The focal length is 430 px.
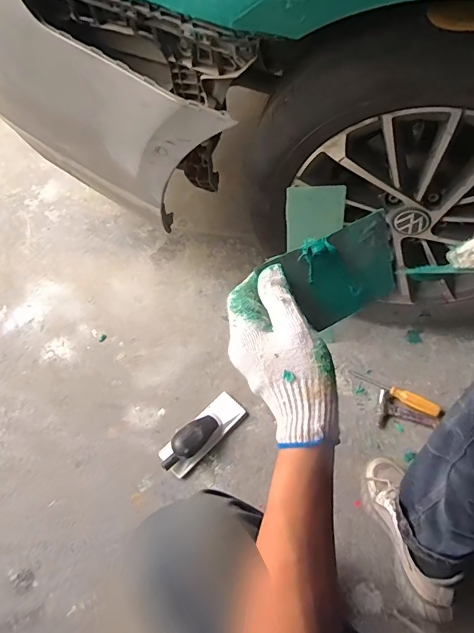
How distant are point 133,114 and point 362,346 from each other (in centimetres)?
70.2

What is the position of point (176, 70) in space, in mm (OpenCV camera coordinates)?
(-97, -392, 689)

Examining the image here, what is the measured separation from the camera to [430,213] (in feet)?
2.559

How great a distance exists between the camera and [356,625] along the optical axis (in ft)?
2.509

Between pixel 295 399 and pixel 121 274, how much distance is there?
100.3 cm

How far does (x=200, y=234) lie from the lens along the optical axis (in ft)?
4.162

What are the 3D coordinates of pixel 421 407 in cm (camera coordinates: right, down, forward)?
(39.0, 19.2, 91.4)

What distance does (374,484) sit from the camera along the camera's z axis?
82.8 centimetres

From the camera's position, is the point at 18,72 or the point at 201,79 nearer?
the point at 201,79

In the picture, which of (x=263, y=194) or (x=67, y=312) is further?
(x=67, y=312)

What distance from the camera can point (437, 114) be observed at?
0.619m

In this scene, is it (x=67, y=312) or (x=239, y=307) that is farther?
(x=67, y=312)

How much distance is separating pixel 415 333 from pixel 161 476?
66.8 cm

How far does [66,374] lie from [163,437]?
302mm

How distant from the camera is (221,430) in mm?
936

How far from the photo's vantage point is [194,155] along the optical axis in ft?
2.780

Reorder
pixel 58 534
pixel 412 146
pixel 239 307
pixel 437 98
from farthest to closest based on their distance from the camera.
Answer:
1. pixel 58 534
2. pixel 412 146
3. pixel 437 98
4. pixel 239 307

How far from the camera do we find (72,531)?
0.871 m

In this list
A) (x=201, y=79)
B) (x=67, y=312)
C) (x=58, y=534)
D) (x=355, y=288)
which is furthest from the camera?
(x=67, y=312)

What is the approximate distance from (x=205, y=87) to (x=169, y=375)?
0.614m

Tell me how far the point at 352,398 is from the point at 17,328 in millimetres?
880

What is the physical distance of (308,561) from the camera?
303 millimetres

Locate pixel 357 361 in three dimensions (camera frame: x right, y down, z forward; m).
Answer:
(0.285, 0.105, 1.018)
